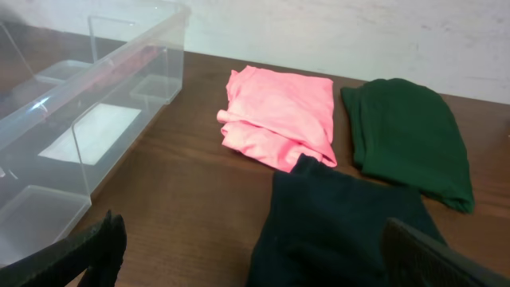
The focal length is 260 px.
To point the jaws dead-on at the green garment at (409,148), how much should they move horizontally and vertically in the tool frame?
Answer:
20.6 cm to the right; 7.7 cm down.
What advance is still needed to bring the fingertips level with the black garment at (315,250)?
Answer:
9.2 cm.
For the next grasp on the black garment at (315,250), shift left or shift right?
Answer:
Right.
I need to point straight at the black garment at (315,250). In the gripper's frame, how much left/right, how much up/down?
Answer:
5.4 cm to the right; 10.6 cm down.
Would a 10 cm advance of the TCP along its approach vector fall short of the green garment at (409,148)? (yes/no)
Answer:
Yes.
